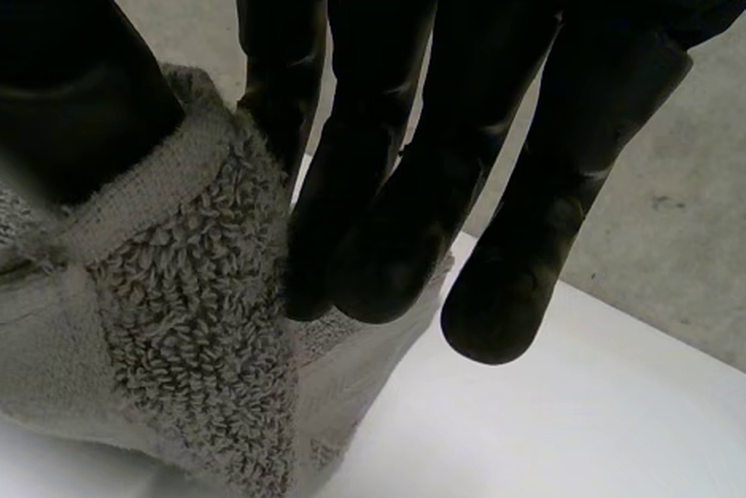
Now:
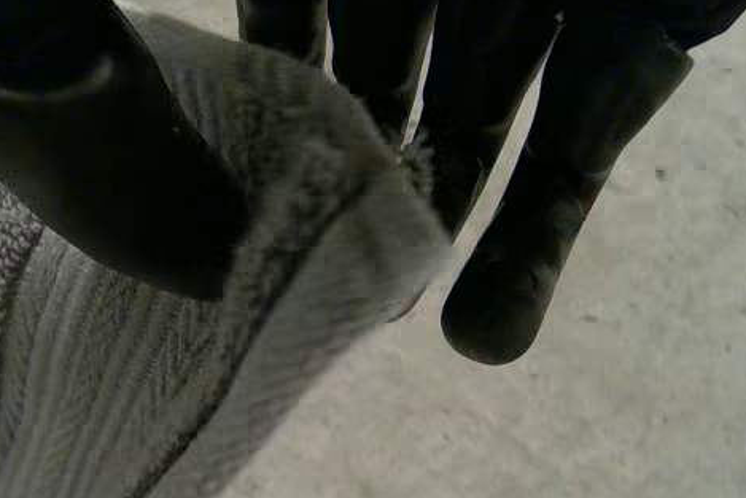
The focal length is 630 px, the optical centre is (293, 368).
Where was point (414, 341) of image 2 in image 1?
out of view
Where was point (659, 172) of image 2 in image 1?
out of view
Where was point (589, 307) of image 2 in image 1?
out of view
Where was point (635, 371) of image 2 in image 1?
out of view
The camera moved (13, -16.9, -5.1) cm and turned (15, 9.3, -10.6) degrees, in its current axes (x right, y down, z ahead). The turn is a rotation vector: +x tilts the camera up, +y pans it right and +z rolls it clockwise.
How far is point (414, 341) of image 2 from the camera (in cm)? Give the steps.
In image 1: out of view, so can't triangulate
Depth ≈ 68.3 cm
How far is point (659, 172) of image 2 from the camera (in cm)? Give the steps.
In image 1: out of view, so can't triangulate
Depth ≈ 60.4 cm
